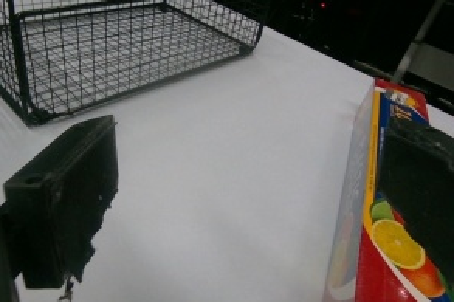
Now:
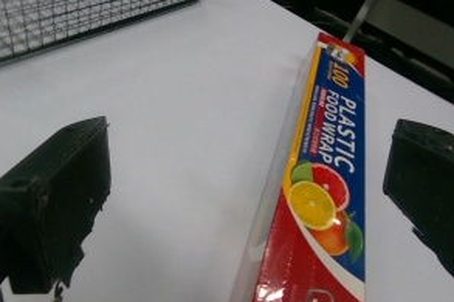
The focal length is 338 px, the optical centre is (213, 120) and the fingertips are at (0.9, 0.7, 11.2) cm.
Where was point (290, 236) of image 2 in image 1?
[380, 273]
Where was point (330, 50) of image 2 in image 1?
[389, 94]
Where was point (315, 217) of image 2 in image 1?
[403, 256]
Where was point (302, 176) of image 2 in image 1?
[381, 214]
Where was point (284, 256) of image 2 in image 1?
[377, 295]
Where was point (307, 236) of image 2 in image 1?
[398, 275]
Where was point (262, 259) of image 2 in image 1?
[355, 297]
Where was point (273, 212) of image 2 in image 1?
[358, 250]
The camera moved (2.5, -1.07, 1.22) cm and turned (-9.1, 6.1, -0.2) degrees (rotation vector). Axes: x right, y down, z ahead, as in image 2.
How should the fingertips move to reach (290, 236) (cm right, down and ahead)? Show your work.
Same point in image 1: (380, 273)
Lens distortion: small
Corrected for the turn = (380, 273) rotated by (9.1, -6.1, 0.2) degrees = (329, 208)
Parallax in x = 329 − 290 = 39 px
Pixels from centre = 329 − 213 = 116 px
Depth = (focal length × move right − pixels from centre × move ahead) / parallax = (338 × 2.5 − 116 × 1.22) / 39 = (845 − 141.52) / 39 = 703.48 / 39 = 18.0 cm
Right of the camera = (x − centre x) × depth / focal length = (290 − 213) × 18.0 / 338 = 4.1 cm
Down from the camera = (y − centre y) × depth / focal length = (236 − 120) × 18.0 / 338 = 6.2 cm
From the fingertips = (right, down, depth) − fingertips = (4.1, 6.2, 18.0) − (0.9, 0.7, 11.2) = (3.2, 5.5, 6.8) cm
If I closed now, would that point be between the fingertips? no
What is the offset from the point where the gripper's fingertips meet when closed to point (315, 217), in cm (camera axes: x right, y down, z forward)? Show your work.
Same point in image 1: (403, 256)
Lens distortion: small
Corrected for the turn = (403, 256) rotated by (9.1, -6.1, 0.2) degrees = (350, 192)
Parallax in x = 350 − 315 = 35 px
Pixels from centre = 350 − 213 = 137 px
Depth = (focal length × move right − pixels from centre × move ahead) / parallax = (338 × 2.5 − 137 × 1.22) / 35 = (845 − 167.14) / 35 = 677.86 / 35 = 19.4 cm
Right of the camera = (x − centre x) × depth / focal length = (315 − 213) × 19.4 / 338 = 5.9 cm
Down from the camera = (y − centre y) × depth / focal length = (217 − 120) × 19.4 / 338 = 5.6 cm
From the fingertips = (right, down, depth) − fingertips = (5.9, 5.6, 19.4) − (0.9, 0.7, 11.2) = (5.0, 4.9, 8.2) cm
If I closed now, would that point be between the fingertips? no
